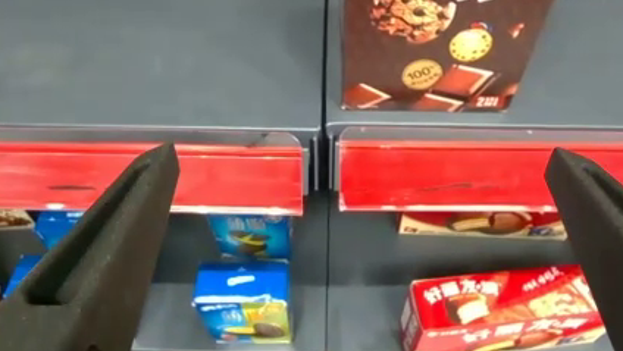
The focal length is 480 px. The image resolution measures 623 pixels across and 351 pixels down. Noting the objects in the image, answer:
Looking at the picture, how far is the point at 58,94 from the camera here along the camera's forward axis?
0.276 meters

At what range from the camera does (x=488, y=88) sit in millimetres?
241

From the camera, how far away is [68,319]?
7.5 cm

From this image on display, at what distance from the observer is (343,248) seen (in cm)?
64.3

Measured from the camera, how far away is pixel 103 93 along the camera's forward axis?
27.6 centimetres

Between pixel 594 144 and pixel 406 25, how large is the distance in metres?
0.122

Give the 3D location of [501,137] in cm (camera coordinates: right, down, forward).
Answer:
(9.8, -2.0, 24.5)

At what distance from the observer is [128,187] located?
0.106m

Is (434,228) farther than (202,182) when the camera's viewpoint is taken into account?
Yes

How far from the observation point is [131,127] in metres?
0.261

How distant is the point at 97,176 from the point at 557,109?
0.251m

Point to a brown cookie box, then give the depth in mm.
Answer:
(459, 0), 203 mm

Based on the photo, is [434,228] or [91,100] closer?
[91,100]

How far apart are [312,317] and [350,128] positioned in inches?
15.75

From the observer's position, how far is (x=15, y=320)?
7.5 cm

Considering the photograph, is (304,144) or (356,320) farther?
(356,320)

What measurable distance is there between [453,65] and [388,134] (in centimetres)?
4.7

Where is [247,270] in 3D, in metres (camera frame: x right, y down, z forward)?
(-0.065, 0.099, 0.502)
